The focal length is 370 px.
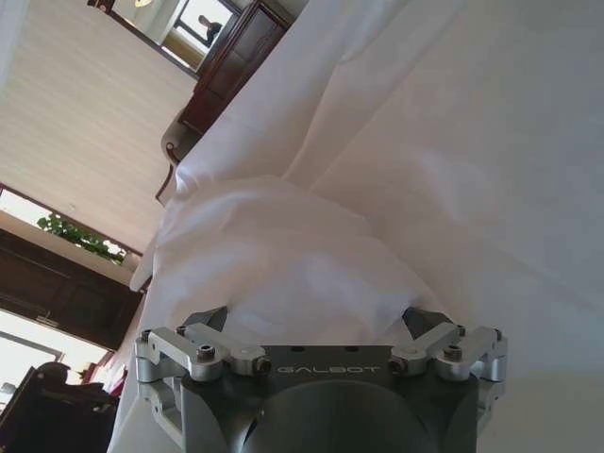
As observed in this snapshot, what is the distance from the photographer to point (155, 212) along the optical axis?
4301 mm

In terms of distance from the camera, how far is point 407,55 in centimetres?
31.0

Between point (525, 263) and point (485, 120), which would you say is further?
point (485, 120)

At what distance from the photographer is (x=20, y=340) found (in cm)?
452.0

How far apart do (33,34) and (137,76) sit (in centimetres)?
86.8

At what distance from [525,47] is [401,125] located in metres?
0.10

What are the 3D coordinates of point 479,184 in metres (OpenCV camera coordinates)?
(0.117, -0.029, 0.237)

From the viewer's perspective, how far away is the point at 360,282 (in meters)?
0.20

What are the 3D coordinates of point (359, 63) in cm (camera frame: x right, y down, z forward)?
(5.6, -15.3, 34.1)

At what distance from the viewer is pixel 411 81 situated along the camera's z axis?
0.978ft

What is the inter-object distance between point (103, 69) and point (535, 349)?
3953 millimetres

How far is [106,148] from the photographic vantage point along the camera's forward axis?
3812 mm

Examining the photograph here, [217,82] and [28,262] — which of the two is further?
[28,262]

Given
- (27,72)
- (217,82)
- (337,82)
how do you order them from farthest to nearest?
(27,72), (217,82), (337,82)

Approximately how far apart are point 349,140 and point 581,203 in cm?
17.2

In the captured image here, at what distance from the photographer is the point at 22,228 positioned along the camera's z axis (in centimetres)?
472.0

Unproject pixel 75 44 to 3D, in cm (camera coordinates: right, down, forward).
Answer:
(-194.6, -161.1, 319.3)

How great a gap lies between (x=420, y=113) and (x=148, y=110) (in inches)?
148.93

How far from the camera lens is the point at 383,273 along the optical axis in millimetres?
207

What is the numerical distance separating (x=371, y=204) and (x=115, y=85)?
382.6cm

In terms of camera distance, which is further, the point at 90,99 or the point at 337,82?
the point at 90,99

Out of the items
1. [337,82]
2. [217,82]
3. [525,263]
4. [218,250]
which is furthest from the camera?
[217,82]

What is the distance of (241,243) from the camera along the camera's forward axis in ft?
0.79
